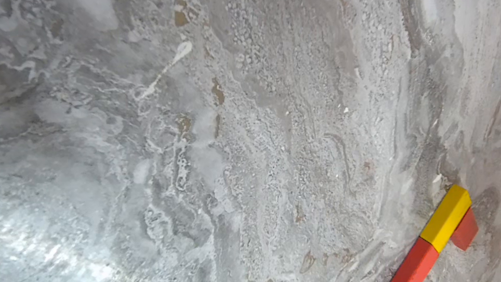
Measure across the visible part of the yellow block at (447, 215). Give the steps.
Real span ≈ 5.9 cm
Edges: (430, 243), (464, 189)
Span in pixels = √((464 − 430)² + (243 − 189)²) = 64 px
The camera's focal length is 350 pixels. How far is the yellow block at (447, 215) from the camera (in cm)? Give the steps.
Depth = focal length × real span / span in pixels = 350 × 5.9 / 64 = 32.3 cm
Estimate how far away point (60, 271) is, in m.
0.14
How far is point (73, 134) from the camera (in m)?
0.13
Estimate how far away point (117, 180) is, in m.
0.14
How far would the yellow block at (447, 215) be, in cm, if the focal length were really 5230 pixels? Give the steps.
Depth = focal length × real span / span in pixels = 5230 × 5.9 / 64 = 482.1 cm
